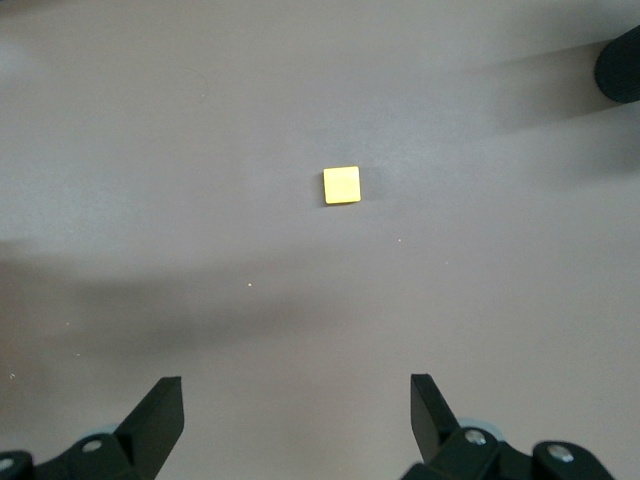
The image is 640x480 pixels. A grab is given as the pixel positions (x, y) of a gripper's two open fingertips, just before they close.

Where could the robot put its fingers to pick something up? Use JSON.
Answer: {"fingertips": [[318, 186], [364, 184]]}

